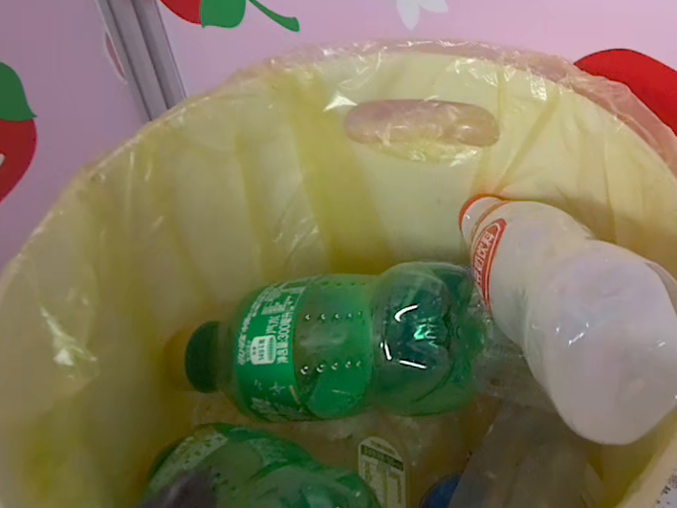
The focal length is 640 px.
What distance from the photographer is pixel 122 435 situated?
0.979ft

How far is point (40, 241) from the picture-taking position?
0.277 m

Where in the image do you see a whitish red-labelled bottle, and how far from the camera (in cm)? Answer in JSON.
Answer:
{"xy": [578, 317], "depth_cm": 19.3}

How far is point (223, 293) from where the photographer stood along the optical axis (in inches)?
15.49

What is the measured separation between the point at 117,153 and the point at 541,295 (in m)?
0.197

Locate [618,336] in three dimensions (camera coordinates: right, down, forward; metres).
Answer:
(0.085, 0.025, 0.188)

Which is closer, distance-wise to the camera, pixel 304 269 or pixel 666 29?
pixel 666 29

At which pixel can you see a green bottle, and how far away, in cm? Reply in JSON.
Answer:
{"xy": [339, 339], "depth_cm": 30.2}

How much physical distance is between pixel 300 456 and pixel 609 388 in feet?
0.395

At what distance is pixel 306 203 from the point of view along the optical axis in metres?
0.398

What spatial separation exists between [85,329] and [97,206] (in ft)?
0.181

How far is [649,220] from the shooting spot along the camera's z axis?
0.271m

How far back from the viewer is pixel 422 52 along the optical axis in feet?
1.113

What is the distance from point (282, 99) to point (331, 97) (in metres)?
0.025

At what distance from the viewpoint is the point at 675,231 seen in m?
0.249

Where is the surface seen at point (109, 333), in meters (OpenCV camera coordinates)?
(-0.081, 0.025, 0.291)

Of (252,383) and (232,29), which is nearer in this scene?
(252,383)

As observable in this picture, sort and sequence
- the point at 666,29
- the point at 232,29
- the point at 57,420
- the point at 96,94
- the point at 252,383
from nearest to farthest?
1. the point at 57,420
2. the point at 252,383
3. the point at 666,29
4. the point at 232,29
5. the point at 96,94

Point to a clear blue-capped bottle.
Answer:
(497, 506)

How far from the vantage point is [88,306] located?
0.902 ft
